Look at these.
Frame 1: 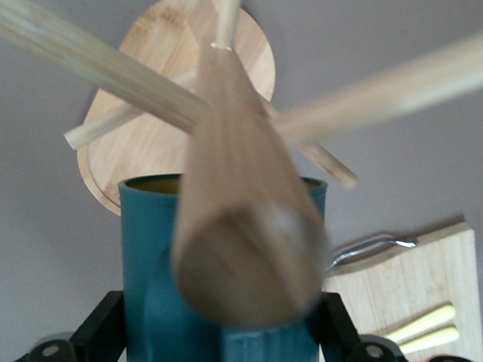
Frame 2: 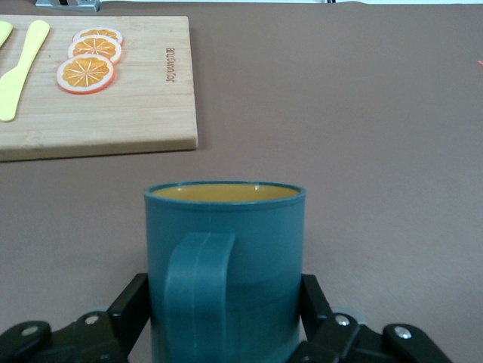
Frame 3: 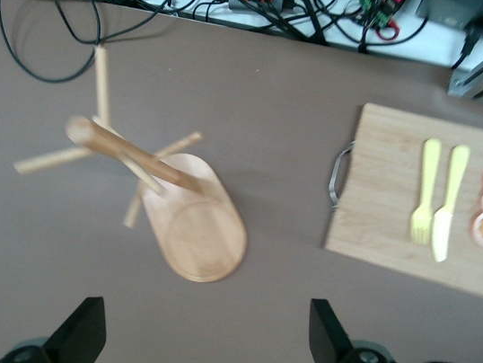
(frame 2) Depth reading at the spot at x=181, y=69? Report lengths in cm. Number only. 32.8
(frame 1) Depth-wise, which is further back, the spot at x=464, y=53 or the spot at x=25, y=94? spot at x=25, y=94
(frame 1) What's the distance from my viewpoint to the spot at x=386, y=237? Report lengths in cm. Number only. 41.9
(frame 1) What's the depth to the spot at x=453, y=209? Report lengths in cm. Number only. 41.1
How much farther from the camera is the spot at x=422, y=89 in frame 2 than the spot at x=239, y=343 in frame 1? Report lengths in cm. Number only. 26.8
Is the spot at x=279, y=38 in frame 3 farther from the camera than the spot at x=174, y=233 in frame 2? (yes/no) Yes.
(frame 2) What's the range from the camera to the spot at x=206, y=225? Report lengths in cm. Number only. 10.8
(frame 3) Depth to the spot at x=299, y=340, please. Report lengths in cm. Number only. 53.5
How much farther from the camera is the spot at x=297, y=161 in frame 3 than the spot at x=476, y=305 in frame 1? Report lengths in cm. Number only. 10.9
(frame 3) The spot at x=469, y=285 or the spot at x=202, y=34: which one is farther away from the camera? spot at x=202, y=34
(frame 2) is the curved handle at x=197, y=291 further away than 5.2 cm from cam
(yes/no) Yes.
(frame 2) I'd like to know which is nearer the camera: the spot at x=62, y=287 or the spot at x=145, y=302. spot at x=145, y=302
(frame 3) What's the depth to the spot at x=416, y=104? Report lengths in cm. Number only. 56.3
